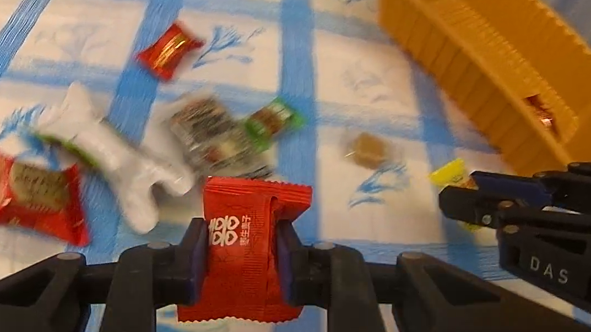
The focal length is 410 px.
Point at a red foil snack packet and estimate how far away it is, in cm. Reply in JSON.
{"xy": [250, 237], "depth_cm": 13.7}
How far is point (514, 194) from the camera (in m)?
0.19
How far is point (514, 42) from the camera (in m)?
0.39
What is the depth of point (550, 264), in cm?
12.5
